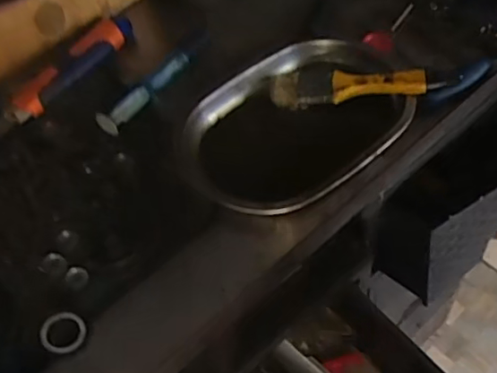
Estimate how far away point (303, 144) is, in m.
0.496
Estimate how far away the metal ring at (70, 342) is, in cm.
40.8
